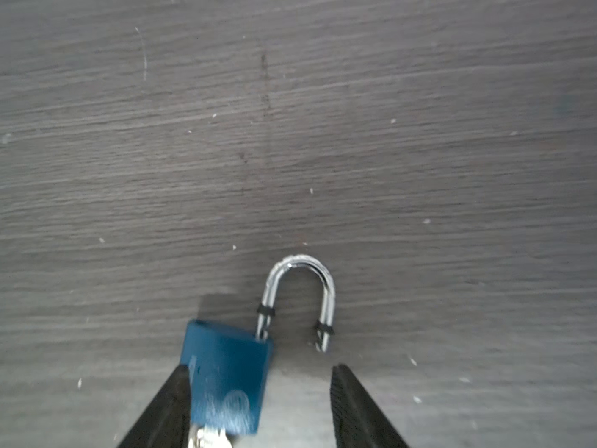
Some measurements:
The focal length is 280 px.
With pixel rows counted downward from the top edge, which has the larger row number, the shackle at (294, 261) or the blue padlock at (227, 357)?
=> the blue padlock
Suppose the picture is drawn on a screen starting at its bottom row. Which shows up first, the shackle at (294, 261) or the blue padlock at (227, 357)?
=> the blue padlock
